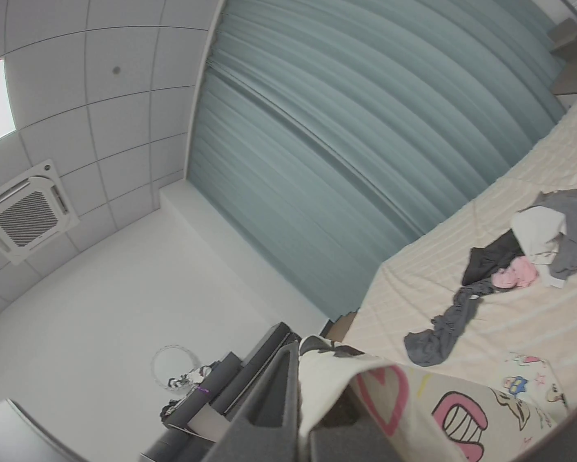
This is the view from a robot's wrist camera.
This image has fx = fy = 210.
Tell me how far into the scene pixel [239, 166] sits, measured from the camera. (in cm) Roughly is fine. Relative to the camera, pixel [239, 166] sits at a depth of 221 cm.
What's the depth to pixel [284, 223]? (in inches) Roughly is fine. The camera sees pixel [284, 223] at a depth of 88 in.
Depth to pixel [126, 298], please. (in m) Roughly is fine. In camera coordinates, pixel [126, 298] has a depth of 2.11 m.
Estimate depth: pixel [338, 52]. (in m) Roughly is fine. Pixel [338, 52] sits 1.15 m from the camera.
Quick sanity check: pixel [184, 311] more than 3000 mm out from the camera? Nope.
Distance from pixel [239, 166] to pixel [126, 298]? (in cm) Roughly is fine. A straight line from pixel [126, 298] to pixel [239, 166] would be 206 cm long.
